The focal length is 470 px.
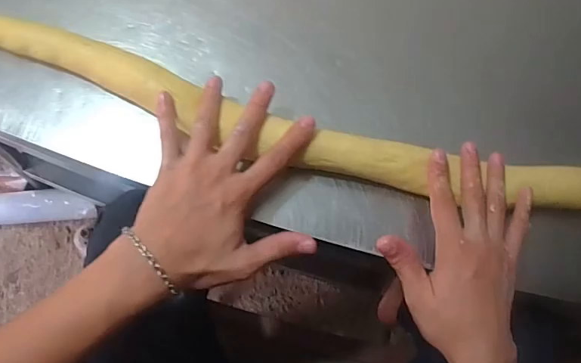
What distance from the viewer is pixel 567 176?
43.0 centimetres

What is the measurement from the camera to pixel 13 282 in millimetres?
1072

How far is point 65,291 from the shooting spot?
0.327m

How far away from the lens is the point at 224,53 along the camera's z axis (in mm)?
472

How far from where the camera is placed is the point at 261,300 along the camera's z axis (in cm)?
112.9

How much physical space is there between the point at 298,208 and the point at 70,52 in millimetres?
277

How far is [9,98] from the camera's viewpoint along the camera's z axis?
44.2cm

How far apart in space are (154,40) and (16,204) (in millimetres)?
874

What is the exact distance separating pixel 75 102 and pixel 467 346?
43.9 centimetres

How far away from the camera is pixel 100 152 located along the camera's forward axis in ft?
1.407

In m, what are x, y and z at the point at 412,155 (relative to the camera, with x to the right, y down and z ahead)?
(0.113, -0.022, 0.420)

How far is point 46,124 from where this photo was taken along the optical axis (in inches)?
17.04

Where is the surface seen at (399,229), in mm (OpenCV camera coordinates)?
(103, 46, 431)

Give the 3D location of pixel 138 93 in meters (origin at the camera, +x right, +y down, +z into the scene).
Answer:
(-0.144, -0.083, 0.419)

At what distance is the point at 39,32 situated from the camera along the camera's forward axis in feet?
1.387
